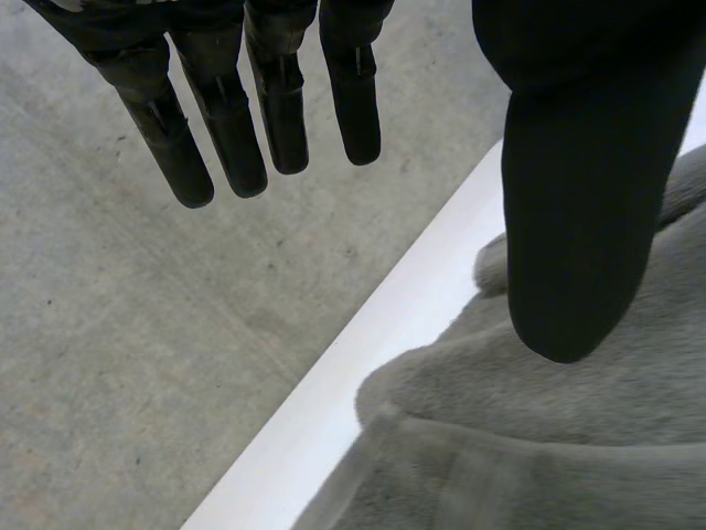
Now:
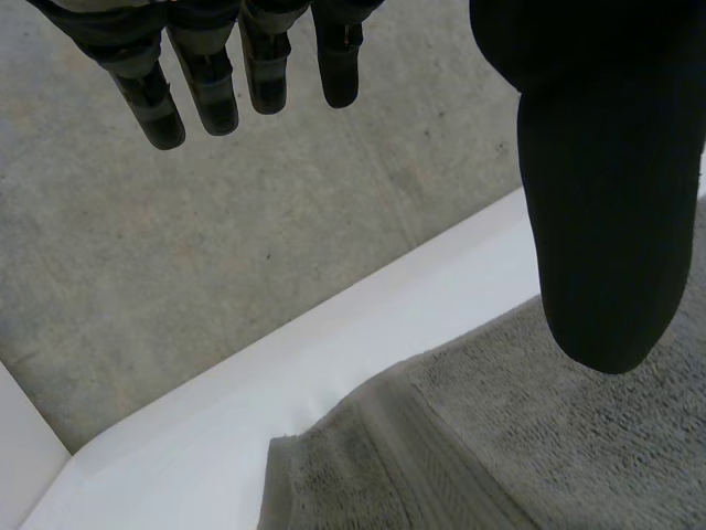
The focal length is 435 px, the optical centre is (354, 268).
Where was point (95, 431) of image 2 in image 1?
out of view
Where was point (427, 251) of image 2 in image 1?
[308, 387]
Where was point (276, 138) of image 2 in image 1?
[107, 331]
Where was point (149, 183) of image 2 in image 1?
out of view
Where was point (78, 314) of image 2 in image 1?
out of view
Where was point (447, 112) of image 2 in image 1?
[284, 238]
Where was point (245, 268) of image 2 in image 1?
[113, 486]
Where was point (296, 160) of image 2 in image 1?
[138, 346]
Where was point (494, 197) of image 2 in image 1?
[359, 300]
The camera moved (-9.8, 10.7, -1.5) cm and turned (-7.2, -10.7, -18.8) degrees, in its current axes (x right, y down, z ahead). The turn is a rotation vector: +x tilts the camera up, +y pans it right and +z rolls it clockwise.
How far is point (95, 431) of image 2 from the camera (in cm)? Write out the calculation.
Match in image 1: out of view, so can't triangulate
Estimated depth ≈ 59.5 cm
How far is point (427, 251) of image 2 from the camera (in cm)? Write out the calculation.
Match in image 1: (308, 387)
Lens distortion: small
Without the rotation = (308, 387) rotated by (7.2, 10.7, 18.8) degrees = (362, 323)
Shift in y = 323 - 251 = 72 px
Pixels from centre = 323 - 268 = 55 px
Depth = (focal length · move down - pixels from centre · move ahead) / shift = (435 · 10.7 - 55 · (-1.5)) / 72 = (4654.5 - (-82.5)) / 72 = 4737 / 72 = 65.8 cm
